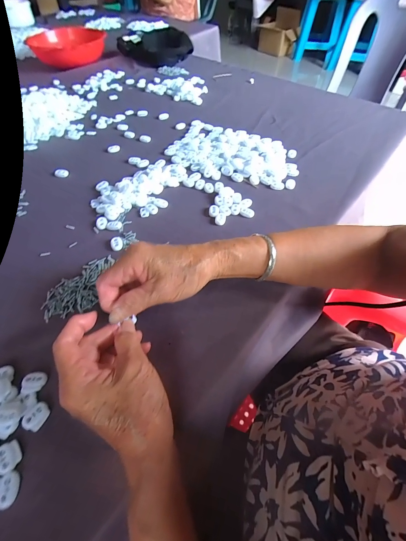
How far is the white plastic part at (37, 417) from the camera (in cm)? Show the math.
Endpoints: (46, 403), (25, 430)
Physical size ≈ 3.1 cm
Size in the image = sqrt((46 - 25)^2 + (430 - 403)^2) = 34 px
Focal length ≈ 250 px
Distance = focal length * physical size / size in the image = 250 * 3.1 / 34 = 22.8 cm
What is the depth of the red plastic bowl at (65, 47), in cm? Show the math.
Endpoints: (25, 41), (105, 41)
Physical size ≈ 25.4 cm
Size in the image = 105 - 25 = 80 px
Distance = focal length * physical size / size in the image = 250 * 25.4 / 80 = 79.4 cm
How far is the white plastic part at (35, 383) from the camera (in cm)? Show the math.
Endpoints: (21, 383), (46, 383)
Physical size ≈ 2.5 cm
Size in the image = 46 - 21 = 25 px
Distance = focal length * physical size / size in the image = 250 * 2.5 / 25 = 25.0 cm
